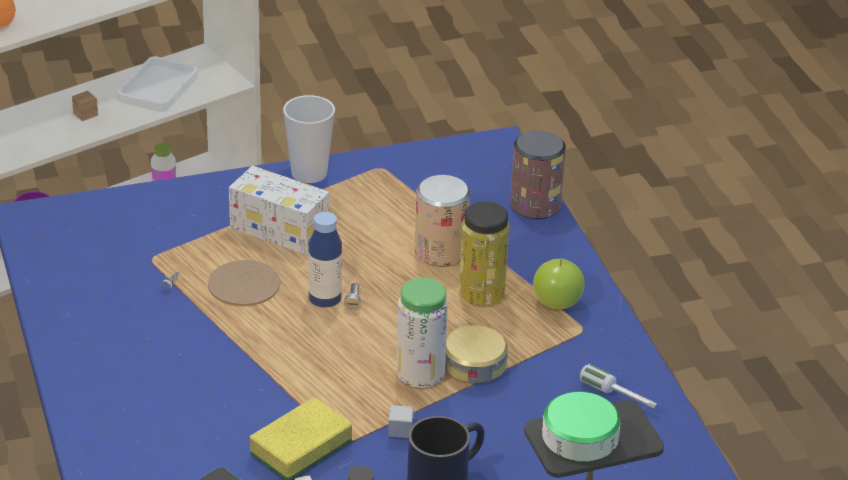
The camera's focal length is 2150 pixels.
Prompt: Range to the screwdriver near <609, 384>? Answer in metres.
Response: 2.77 m

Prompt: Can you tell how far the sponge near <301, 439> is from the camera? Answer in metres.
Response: 2.65 m

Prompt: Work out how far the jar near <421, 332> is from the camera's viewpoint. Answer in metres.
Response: 2.72 m

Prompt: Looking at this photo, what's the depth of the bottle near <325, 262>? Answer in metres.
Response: 2.87 m

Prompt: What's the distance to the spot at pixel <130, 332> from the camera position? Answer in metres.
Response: 2.86 m

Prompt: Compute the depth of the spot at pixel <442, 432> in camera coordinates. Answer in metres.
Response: 2.63 m

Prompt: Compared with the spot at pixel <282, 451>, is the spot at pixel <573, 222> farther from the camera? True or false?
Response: True

